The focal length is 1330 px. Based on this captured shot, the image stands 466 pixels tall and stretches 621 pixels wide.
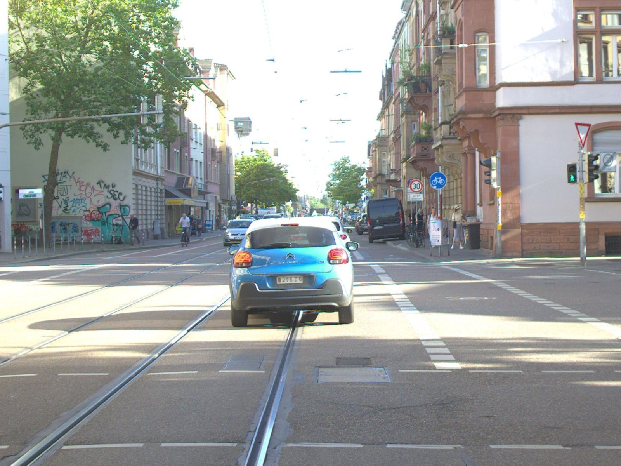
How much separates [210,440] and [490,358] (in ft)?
18.4

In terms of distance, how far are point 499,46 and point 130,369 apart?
3368 centimetres

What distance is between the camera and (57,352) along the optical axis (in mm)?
15398

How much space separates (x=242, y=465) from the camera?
8.34m

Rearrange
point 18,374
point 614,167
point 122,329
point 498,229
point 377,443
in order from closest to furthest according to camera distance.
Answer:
point 377,443
point 18,374
point 122,329
point 614,167
point 498,229

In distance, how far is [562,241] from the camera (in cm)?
4326

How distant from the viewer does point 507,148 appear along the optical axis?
1770 inches

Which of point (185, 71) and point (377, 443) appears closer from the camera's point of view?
point (377, 443)

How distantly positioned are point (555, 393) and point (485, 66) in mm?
34445

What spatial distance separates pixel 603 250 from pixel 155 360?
3111cm

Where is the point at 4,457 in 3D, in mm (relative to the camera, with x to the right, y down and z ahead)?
(-1959, 1428, 8546)

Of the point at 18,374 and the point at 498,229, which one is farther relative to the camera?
the point at 498,229

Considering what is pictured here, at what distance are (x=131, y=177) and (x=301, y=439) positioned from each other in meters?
71.4

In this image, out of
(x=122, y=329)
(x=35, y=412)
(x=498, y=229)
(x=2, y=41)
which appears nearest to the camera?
(x=35, y=412)

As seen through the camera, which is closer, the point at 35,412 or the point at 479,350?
the point at 35,412

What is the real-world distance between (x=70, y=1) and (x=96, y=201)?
14.8 metres

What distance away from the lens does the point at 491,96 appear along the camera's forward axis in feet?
147

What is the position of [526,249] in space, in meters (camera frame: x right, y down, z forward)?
(7.04, 0.54, 43.24)

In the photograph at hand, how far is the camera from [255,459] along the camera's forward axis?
843 centimetres

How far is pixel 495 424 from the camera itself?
9.94 metres

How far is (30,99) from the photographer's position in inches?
3130

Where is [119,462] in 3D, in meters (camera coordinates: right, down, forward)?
(-1.20, 1.43, 8.36)

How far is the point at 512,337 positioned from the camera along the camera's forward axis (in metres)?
16.2
